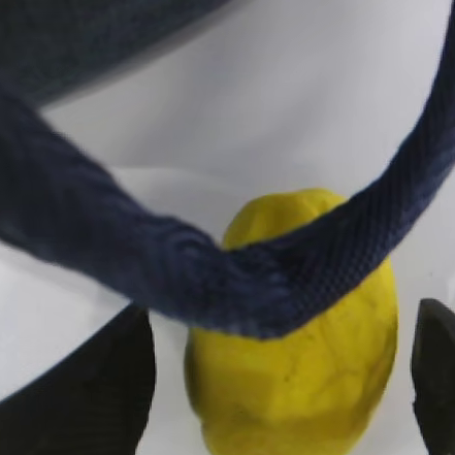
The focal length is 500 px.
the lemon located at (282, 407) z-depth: 9.6 cm
